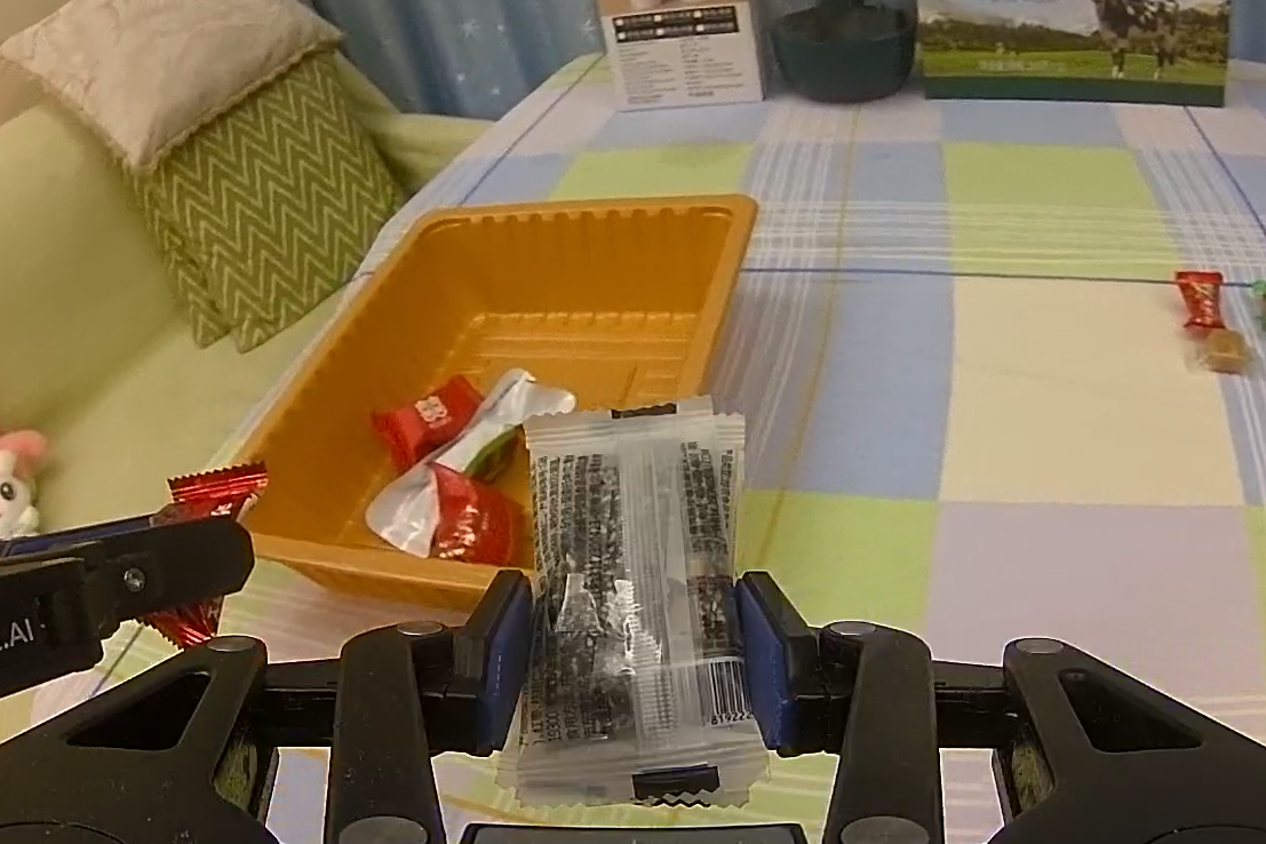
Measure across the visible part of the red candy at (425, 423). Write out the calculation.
Physical size: about 5.7 cm
Edges: (386, 443), (481, 396)
Size in pixels = sqrt((481 - 386)^2 + (443 - 396)^2) = 106 px
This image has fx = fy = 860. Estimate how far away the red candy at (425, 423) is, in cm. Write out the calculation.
Depth = focal length * physical size / size in pixels = 860 * 5.7 / 106 = 46.2 cm
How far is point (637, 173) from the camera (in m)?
0.652
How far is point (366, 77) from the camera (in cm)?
152.7
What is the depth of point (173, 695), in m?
0.078
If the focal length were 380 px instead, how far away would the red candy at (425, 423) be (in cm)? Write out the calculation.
Depth = focal length * physical size / size in pixels = 380 * 5.7 / 106 = 20.4 cm
